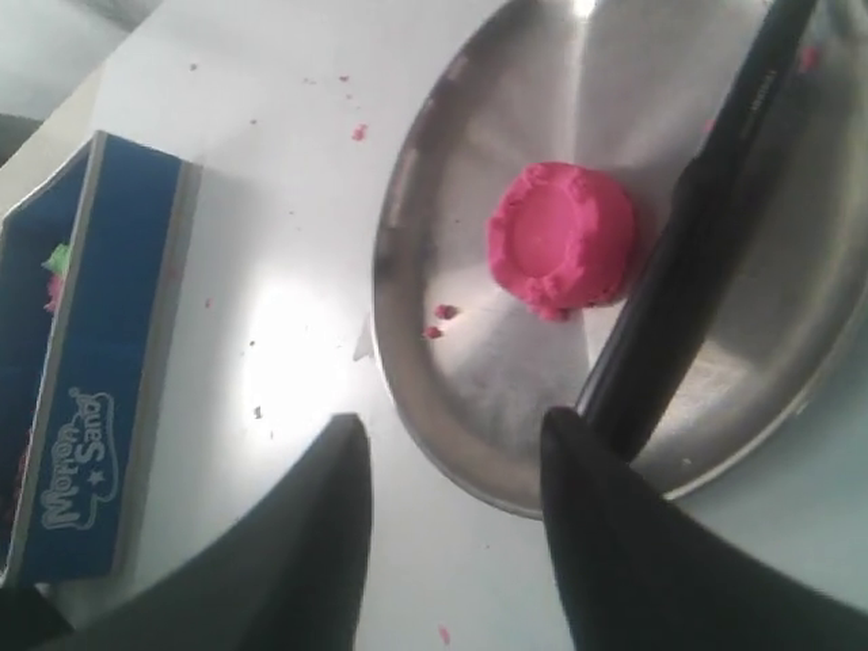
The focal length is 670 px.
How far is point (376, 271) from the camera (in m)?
0.397
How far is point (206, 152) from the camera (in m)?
0.687
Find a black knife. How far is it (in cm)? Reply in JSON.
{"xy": [707, 229], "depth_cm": 24.8}
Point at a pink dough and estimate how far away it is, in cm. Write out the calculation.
Position in the image: (563, 235)
Edge pixels: (541, 317), (581, 167)
Size in pixels = √((581 - 541)² + (317 - 167)²) = 155 px
Real size ≈ 6.8 cm
Depth = focal length × real size / size in pixels = 670 × 6.8 / 155 = 29.4 cm
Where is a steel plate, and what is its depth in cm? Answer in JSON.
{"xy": [448, 299], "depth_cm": 36.4}
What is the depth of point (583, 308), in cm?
29.5
